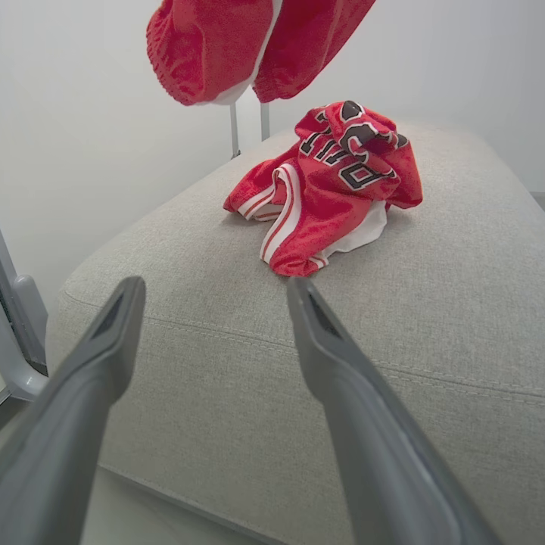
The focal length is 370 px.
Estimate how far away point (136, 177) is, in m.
0.91
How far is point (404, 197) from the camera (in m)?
0.37
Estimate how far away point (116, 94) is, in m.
0.80
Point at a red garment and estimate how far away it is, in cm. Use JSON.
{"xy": [327, 188], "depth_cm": 33.6}
